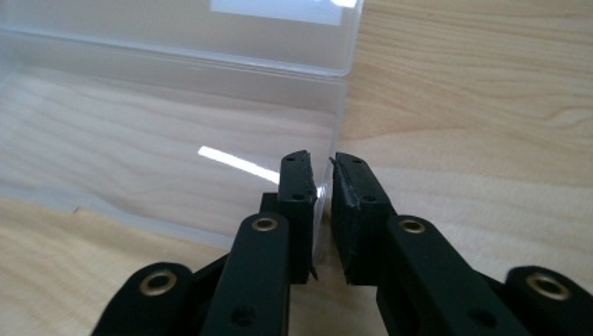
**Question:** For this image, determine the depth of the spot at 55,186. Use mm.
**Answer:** ~124 mm

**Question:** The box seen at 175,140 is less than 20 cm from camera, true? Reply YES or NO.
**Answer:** YES

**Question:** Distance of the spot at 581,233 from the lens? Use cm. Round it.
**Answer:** ~11 cm

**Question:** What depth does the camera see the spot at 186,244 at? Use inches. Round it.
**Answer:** ~4 in

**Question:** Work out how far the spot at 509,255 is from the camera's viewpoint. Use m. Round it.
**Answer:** ~0.11 m

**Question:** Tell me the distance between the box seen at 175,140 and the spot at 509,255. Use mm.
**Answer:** ~138 mm

